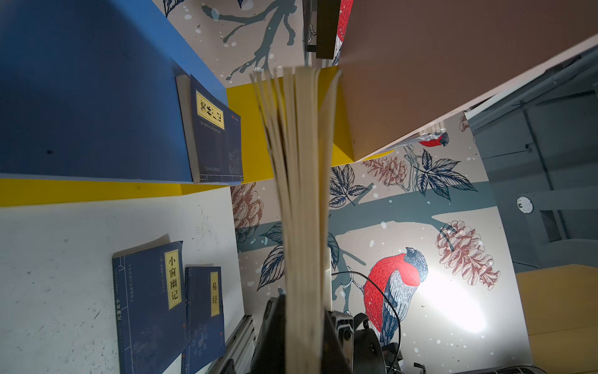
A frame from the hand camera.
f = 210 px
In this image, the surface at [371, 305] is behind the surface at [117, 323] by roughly four hundred sixty-one millimetres.
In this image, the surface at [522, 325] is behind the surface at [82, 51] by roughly five hundred fifty-two millimetres.
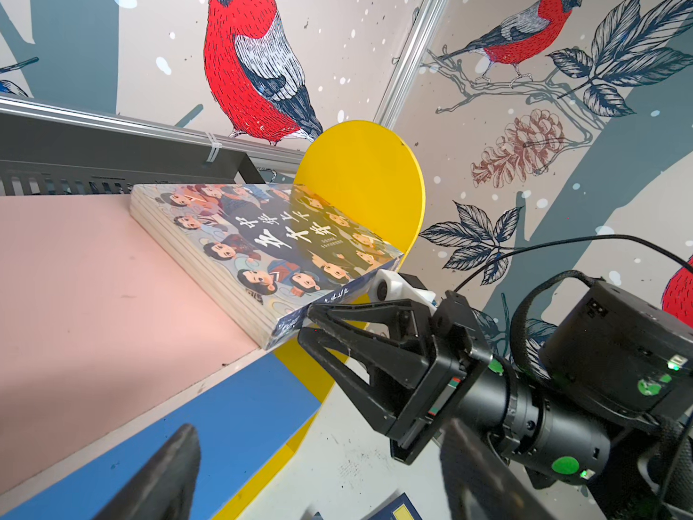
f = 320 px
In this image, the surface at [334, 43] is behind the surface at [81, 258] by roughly four hundred thirteen millimetres.
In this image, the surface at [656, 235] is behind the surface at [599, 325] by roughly three hundred fifty-six millimetres.
